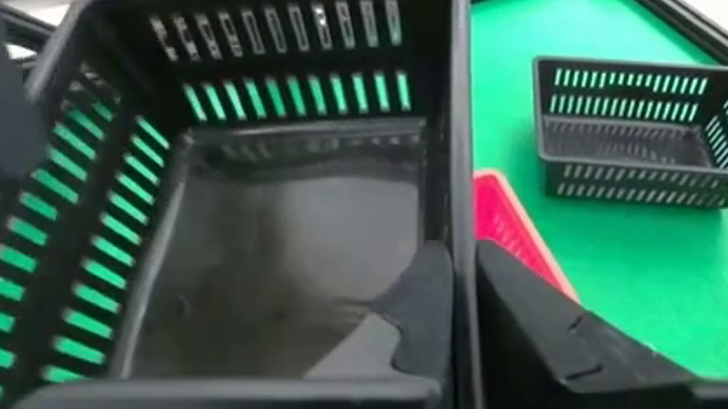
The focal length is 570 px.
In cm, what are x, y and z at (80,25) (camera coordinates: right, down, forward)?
(-8.1, -5.2, 16.4)

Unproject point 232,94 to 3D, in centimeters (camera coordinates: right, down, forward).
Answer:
(-4.3, -3.7, 18.9)

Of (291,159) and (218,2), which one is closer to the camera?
(218,2)

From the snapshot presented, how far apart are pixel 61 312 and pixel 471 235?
0.351ft

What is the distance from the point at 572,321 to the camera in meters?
0.07

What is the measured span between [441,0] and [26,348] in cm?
13.5

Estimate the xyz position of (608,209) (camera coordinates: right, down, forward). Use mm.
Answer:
(172, 4, 386)

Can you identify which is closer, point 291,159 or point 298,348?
point 298,348

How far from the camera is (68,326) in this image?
14.8 centimetres

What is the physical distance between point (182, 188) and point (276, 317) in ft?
0.18

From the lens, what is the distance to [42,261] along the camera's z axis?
0.468 feet

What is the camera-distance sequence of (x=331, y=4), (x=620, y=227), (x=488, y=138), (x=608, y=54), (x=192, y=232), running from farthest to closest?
1. (x=608, y=54)
2. (x=488, y=138)
3. (x=620, y=227)
4. (x=192, y=232)
5. (x=331, y=4)

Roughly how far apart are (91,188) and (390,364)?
128 mm

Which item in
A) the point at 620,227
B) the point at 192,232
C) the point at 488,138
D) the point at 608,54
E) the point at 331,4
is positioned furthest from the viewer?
the point at 608,54

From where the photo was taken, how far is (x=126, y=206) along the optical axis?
173 mm

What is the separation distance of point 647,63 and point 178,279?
373mm

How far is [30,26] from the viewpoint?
17.29 inches

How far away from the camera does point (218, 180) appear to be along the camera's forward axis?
192 millimetres

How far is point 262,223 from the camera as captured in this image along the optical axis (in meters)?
0.18

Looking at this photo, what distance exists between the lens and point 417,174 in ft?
0.59

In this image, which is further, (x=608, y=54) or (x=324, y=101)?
(x=608, y=54)

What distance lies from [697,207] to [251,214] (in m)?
0.33

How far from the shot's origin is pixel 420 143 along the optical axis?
0.18 meters
